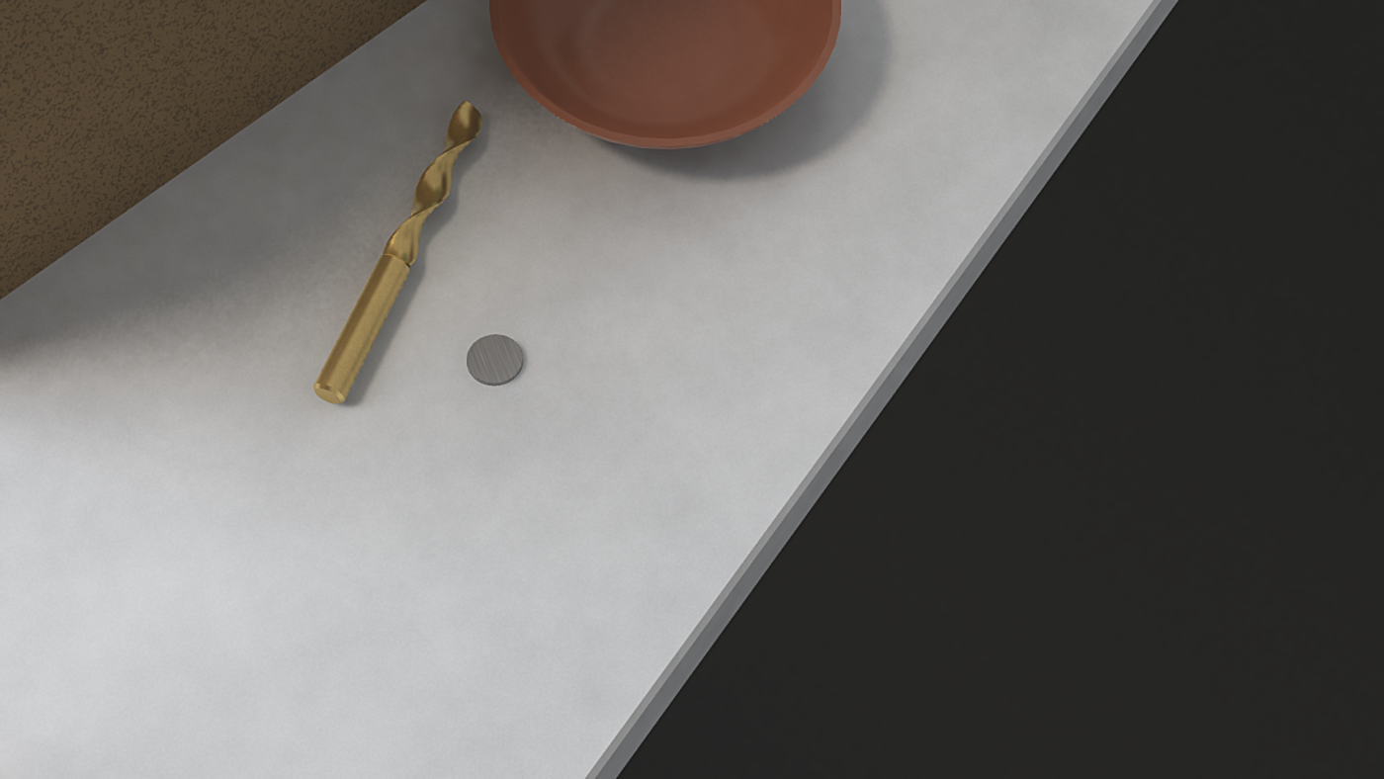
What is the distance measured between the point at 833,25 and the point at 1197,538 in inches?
39.70

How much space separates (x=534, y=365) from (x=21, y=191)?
17.0cm

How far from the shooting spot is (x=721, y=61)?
721 mm

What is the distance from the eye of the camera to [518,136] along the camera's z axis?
709 mm

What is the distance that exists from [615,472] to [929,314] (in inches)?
4.67

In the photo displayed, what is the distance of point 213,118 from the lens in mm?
692

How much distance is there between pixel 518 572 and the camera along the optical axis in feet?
2.073

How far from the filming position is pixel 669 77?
0.717m

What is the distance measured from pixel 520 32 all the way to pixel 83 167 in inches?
6.07

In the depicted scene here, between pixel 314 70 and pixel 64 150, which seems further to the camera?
pixel 314 70

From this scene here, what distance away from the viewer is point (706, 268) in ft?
2.248

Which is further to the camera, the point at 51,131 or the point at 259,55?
the point at 259,55

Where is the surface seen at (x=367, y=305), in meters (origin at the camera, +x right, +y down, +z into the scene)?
(-0.105, -0.027, 0.663)

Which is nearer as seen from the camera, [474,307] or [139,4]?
[139,4]

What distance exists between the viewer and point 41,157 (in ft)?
2.106

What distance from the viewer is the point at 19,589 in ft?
2.056

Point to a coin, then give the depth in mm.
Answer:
(494,360), 665 mm

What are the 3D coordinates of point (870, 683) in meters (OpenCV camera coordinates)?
(0.135, 0.222, 1.553)
